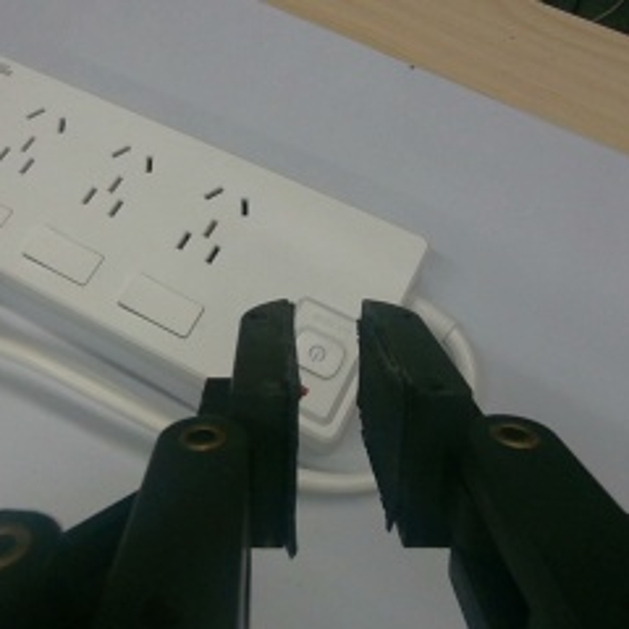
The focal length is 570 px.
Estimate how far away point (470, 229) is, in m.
0.239
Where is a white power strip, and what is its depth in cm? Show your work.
Location: (74, 203)
Edges: (89, 348), (183, 134)
Size in pixels = √((183 - 89)² + (348 - 134)²) = 234 px
True size ≈ 9.3 cm
Depth = focal length × true size / size in pixels = 570 × 9.3 / 234 = 22.7 cm
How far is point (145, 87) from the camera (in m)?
0.273
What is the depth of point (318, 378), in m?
0.191
